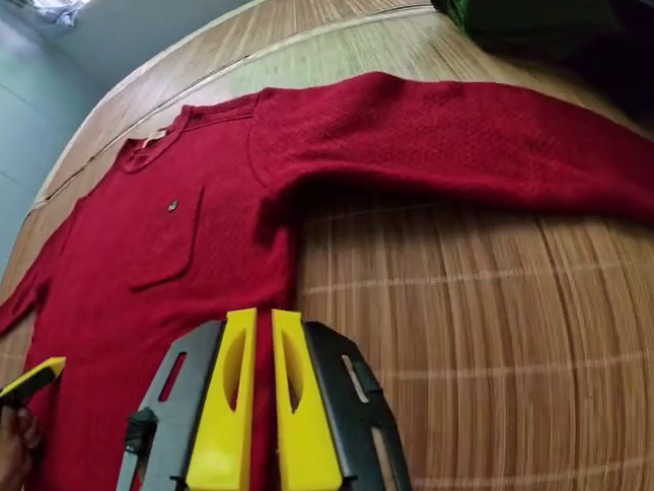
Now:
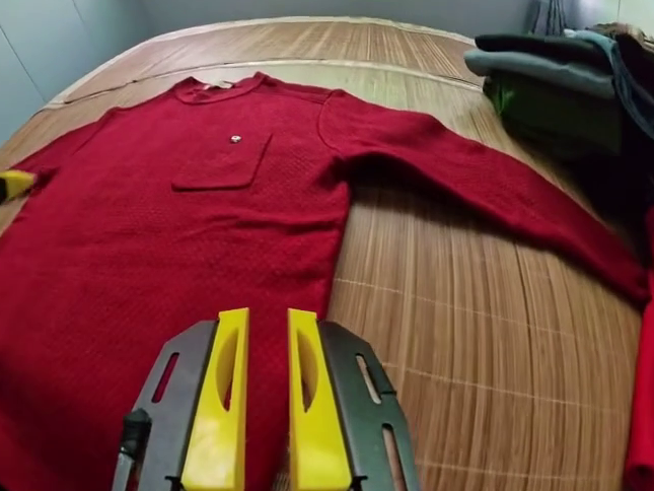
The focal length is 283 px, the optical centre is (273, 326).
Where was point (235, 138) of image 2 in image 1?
[172, 205]
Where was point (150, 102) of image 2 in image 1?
[102, 183]
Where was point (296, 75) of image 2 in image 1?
[224, 90]
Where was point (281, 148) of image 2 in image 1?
[214, 202]
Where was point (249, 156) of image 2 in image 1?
[186, 226]
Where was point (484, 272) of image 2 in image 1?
[499, 294]
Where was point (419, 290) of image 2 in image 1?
[401, 361]
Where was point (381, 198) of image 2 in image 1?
[336, 229]
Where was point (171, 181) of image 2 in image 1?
[127, 280]
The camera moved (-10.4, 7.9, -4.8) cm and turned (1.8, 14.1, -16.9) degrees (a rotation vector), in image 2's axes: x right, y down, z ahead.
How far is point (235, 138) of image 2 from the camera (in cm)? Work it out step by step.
Match in image 1: (172, 205)
Lens distortion: too large to triangulate
Depth by eye ~ 34.8 cm
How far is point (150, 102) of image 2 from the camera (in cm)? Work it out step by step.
Match in image 1: (102, 183)
Lens distortion: too large to triangulate
Depth by eye ~ 46.4 cm
